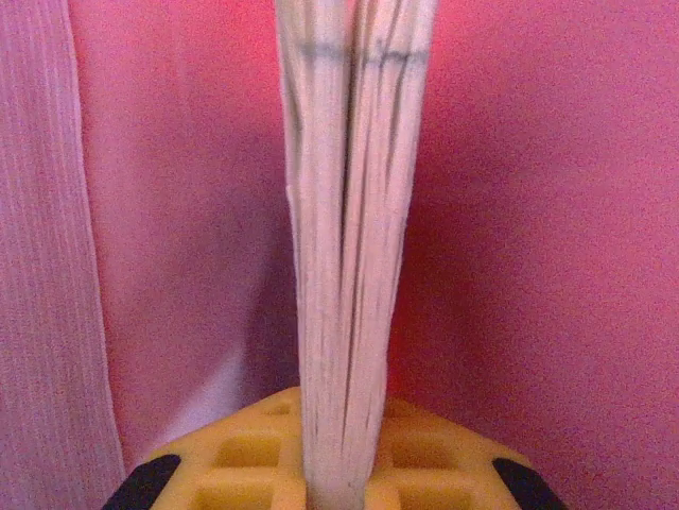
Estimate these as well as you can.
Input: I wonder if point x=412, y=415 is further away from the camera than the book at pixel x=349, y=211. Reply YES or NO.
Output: YES.
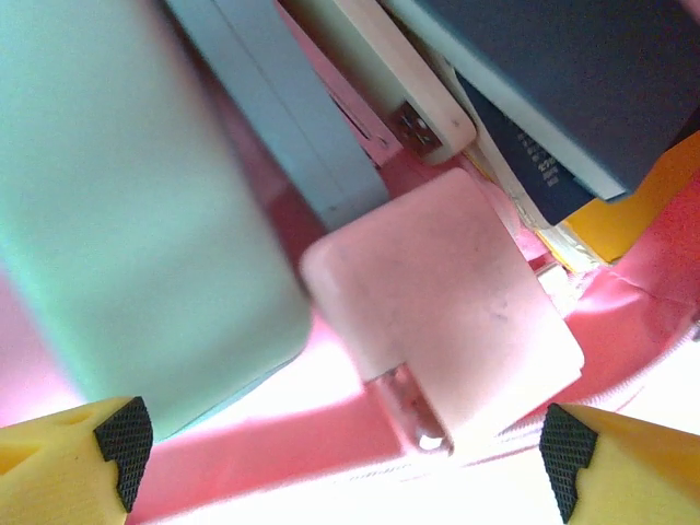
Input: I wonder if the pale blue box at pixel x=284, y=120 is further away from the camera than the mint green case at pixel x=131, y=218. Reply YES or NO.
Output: YES.
